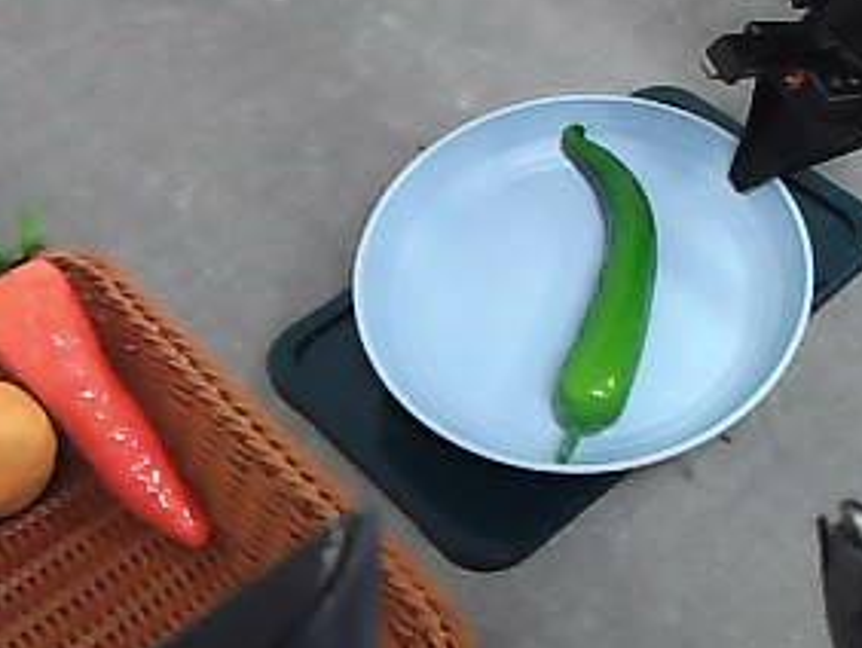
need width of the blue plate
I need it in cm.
approximately 20.8 centimeters
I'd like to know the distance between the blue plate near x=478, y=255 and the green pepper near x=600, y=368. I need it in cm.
approximately 10.8 centimeters
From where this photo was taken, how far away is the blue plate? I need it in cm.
approximately 67.7 centimeters
